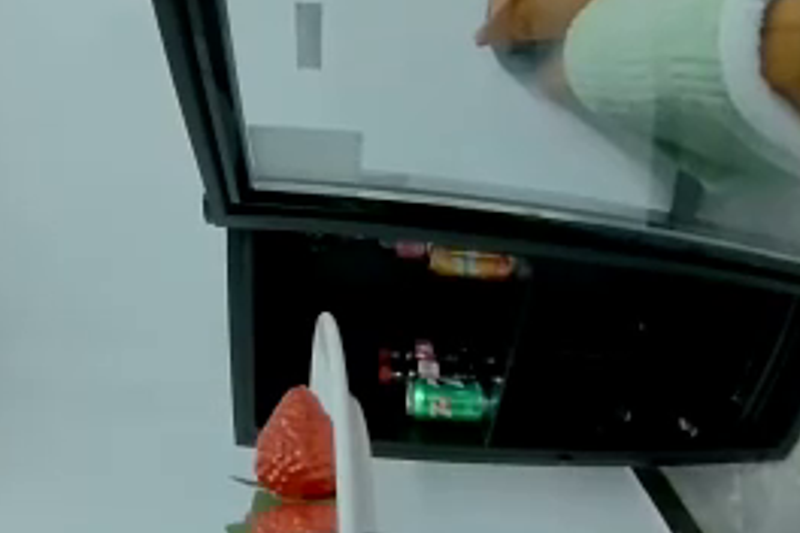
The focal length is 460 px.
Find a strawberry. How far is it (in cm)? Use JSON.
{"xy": [298, 440], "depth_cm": 14.6}
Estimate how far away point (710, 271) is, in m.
0.472
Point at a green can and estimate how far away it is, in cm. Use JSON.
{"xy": [431, 404], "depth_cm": 67.7}
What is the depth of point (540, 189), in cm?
44.5
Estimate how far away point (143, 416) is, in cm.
114.8
